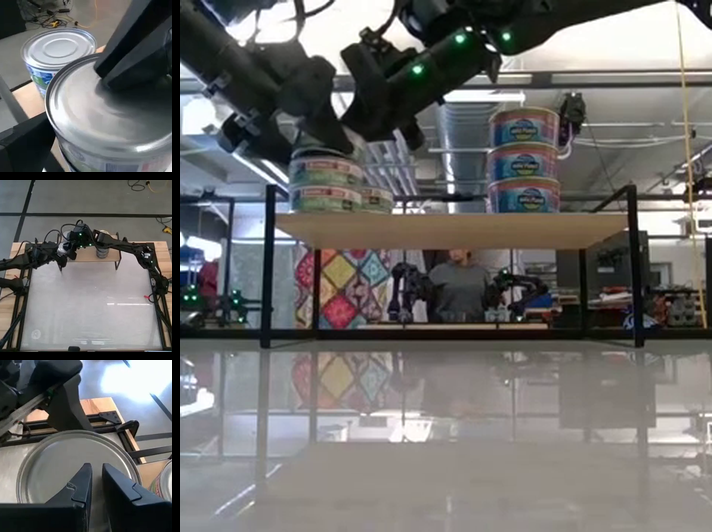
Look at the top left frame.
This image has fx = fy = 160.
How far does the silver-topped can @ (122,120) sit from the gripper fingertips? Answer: roughly 3.2 cm
